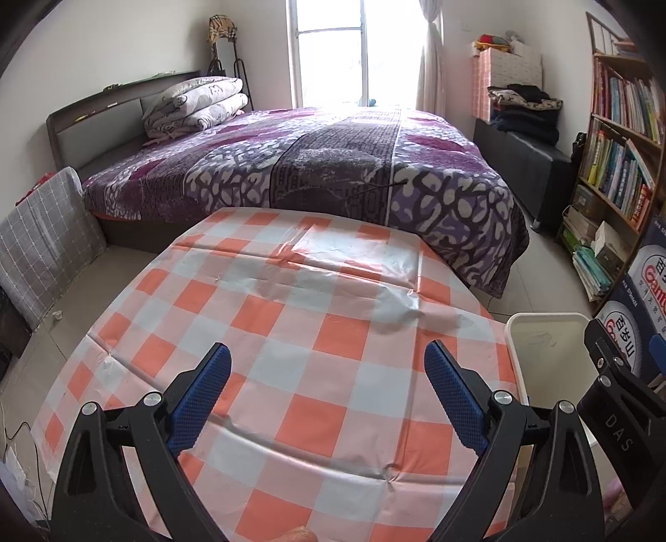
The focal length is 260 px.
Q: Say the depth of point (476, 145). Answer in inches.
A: 69.4 inches
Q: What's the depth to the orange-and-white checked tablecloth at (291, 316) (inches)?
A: 12.5 inches
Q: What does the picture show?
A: An open gripper with blue pads is held over a checked tablecloth in a room with a bed, a window and a bookshelf.
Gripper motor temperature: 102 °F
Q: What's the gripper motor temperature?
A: 102 °F
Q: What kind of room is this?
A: Bedroom
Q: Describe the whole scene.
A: A black two-jawed gripper with blue pads is open over a table covered with a checked cloth. Behind it is a bed with a purple patterned cover and folded bedding near the headboard. A bright window is at the back, and a full bookshelf stands on the right.
